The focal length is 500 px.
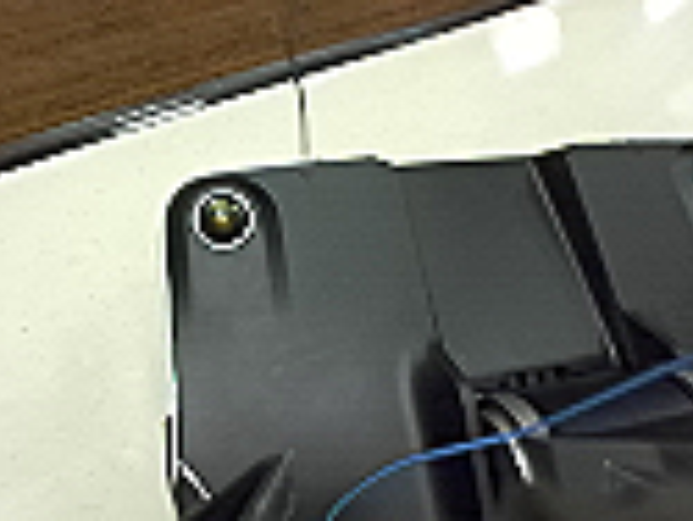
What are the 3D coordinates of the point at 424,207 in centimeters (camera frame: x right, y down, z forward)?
(8.3, -5.6, 53.3)

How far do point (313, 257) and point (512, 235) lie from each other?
22.7 centimetres

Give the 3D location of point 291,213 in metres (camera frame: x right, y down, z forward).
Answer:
(-0.051, -0.044, 0.473)

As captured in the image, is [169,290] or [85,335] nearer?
[169,290]

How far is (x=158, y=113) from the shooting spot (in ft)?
2.579

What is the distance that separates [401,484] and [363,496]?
3.2 centimetres

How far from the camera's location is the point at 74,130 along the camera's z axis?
757mm

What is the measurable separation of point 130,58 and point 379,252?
569 millimetres

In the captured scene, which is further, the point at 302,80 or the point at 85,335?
the point at 302,80

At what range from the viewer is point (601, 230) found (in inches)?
20.49

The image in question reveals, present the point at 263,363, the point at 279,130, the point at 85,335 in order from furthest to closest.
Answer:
1. the point at 279,130
2. the point at 85,335
3. the point at 263,363

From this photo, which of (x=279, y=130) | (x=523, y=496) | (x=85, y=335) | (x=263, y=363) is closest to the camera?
(x=523, y=496)

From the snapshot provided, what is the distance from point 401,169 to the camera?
0.548 metres

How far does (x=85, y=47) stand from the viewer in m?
0.774

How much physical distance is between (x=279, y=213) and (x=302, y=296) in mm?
82

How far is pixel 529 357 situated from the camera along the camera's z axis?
1.604 feet

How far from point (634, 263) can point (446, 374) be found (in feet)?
0.838

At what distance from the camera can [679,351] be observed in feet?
1.557

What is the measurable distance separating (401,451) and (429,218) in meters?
0.238

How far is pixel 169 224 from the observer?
0.450 m

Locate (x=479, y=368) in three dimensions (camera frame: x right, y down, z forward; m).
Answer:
(0.126, 0.103, 0.473)

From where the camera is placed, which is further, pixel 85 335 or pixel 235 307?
pixel 85 335

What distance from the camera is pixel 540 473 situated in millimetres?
323
